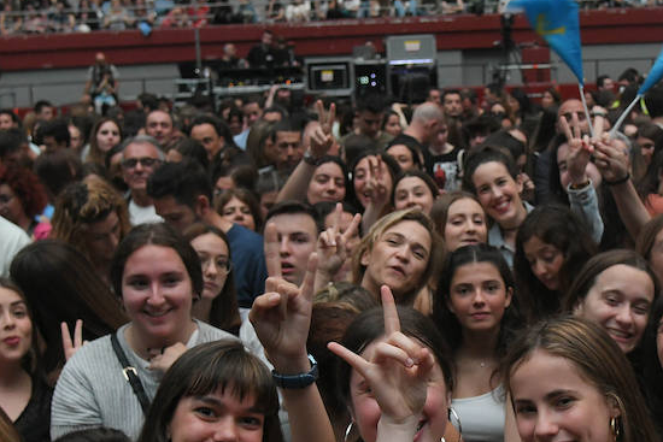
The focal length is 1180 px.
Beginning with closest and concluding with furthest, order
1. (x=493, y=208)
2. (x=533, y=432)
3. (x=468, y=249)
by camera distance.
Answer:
(x=533, y=432) → (x=468, y=249) → (x=493, y=208)

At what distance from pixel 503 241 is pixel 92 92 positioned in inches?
509

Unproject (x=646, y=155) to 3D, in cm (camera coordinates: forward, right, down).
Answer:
(827, 224, -47)

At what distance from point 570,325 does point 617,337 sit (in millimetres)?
1111

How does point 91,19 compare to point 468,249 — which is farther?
point 91,19

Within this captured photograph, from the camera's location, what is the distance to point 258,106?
16.1m

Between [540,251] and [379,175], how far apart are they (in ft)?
5.46

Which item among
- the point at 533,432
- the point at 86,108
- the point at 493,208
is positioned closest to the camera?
the point at 533,432

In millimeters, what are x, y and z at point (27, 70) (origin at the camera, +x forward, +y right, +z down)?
(24143, -5900, -2919)

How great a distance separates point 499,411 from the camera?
403 centimetres

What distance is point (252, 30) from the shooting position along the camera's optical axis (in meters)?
23.4

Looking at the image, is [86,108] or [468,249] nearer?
[468,249]

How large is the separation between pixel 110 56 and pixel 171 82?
1.43 meters

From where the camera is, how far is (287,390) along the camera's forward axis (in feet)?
9.64

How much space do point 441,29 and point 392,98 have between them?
8.33 metres

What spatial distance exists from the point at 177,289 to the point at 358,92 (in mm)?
11707

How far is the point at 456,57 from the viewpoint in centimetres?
2300

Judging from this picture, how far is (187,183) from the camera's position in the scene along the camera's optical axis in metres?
6.34

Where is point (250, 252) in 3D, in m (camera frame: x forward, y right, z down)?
(6.35, -0.42, 0.17)

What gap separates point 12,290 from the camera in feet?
14.7

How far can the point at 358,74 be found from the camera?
16.3 metres

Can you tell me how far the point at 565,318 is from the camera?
2923mm

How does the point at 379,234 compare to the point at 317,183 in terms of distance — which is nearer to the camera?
the point at 379,234
